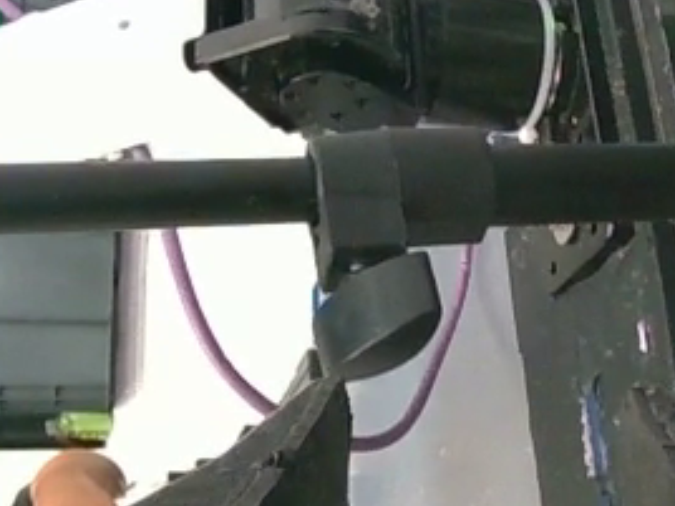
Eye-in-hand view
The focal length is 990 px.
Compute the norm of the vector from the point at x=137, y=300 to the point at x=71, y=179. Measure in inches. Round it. My estimate is 85 in.
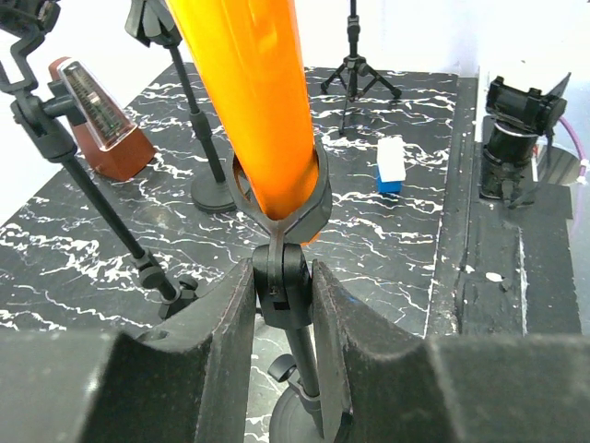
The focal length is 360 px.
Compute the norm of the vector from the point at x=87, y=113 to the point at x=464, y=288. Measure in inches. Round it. My estimate is 24 in.
